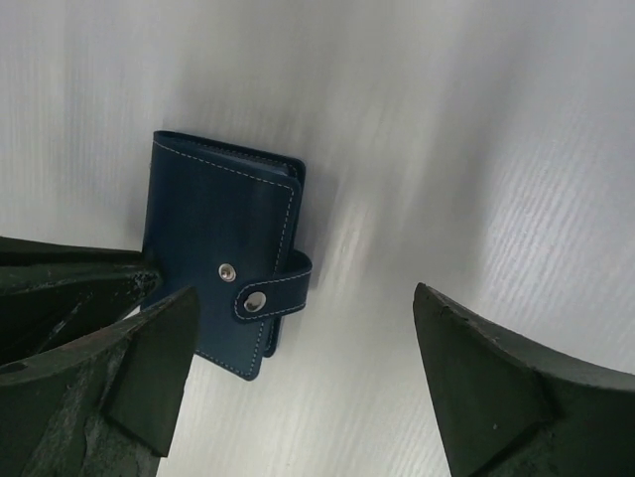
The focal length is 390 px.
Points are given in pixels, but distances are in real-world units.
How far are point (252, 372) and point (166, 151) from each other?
11.4cm

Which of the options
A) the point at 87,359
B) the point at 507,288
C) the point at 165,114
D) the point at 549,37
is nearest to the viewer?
the point at 87,359

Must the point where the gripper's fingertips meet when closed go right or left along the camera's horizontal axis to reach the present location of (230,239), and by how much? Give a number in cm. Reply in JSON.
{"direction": "left", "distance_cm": 3.5}

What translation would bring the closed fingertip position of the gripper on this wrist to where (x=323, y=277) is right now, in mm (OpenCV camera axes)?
(7, -3, 40)

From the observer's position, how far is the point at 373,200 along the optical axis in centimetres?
17.2

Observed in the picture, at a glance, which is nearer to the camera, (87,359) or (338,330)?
(87,359)

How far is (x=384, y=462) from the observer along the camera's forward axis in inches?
8.24

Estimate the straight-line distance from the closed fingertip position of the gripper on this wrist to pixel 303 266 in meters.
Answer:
0.03

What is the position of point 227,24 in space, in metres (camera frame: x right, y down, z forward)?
(-0.039, -0.095, 0.168)

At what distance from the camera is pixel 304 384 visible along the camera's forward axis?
21.0 centimetres

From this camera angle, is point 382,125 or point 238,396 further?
point 238,396

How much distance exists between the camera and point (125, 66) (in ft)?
0.61

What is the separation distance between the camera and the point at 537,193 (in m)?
0.15

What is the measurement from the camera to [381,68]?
156mm

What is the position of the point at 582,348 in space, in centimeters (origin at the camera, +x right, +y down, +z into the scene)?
(11.3, 4.5, 16.4)

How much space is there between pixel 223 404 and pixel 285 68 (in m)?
0.19

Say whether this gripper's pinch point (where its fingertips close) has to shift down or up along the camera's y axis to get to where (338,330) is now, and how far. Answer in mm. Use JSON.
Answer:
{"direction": "down", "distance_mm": 24}

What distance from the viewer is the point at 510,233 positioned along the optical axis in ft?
0.52

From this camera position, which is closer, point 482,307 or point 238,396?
point 482,307

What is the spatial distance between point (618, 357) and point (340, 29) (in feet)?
0.58

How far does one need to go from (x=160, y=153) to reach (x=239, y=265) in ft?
0.21

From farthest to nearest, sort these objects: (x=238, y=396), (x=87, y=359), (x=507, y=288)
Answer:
(x=238, y=396)
(x=507, y=288)
(x=87, y=359)

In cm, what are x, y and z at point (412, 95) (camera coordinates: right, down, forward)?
(3.8, -5.9, 15.5)

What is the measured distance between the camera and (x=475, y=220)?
0.16 meters

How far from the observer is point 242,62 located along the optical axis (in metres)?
0.17

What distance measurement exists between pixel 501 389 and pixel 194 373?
0.627 feet
